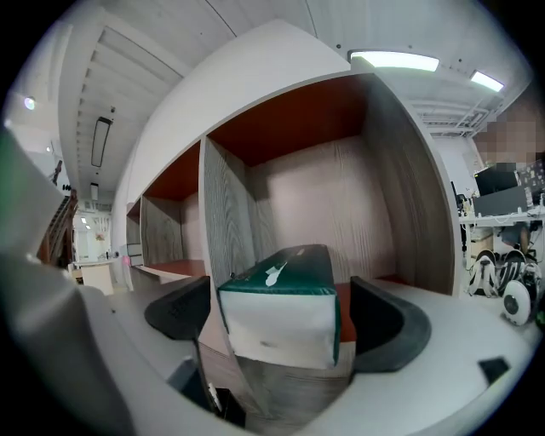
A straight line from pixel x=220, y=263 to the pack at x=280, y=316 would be 110 mm long.
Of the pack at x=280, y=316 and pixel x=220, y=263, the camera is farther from pixel x=220, y=263.
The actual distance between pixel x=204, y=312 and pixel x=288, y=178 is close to 235 mm.
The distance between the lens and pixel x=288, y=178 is 242 mm.
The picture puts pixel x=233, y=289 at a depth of 77 mm.
